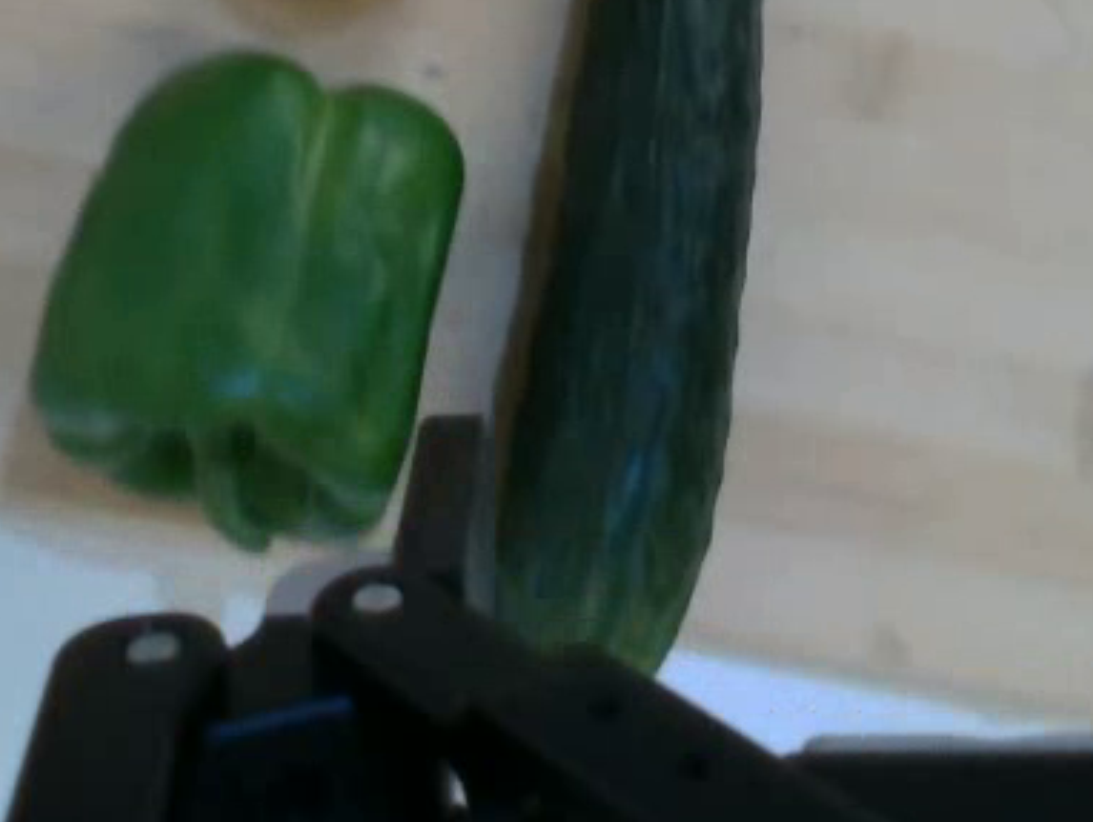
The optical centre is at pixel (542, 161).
Using the camera axes x right, y up, z backward, what are the x, y, z coordinates of the green bell pepper in cm?
(-5.1, -2.2, -29.7)
